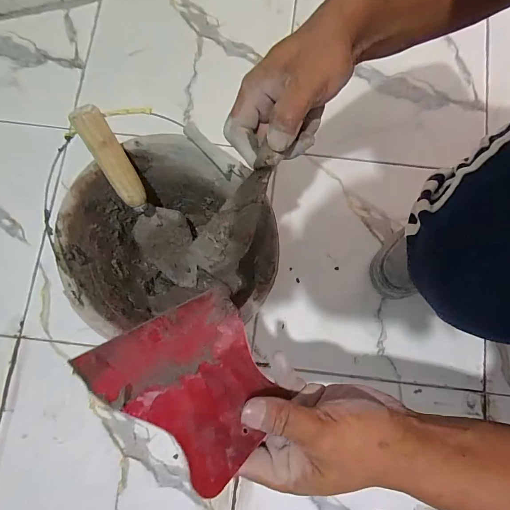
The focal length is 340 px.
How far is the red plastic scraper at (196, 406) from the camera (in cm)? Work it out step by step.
Opposite edges: (77, 355), (221, 492)
Real span ≈ 13.6 cm
Apparent span = √((221 − 77)² + (492 − 355)²) = 199 px
Distance = focal length × real span ÷ apparent span = 340 × 13.6 ÷ 199 = 23.2 cm
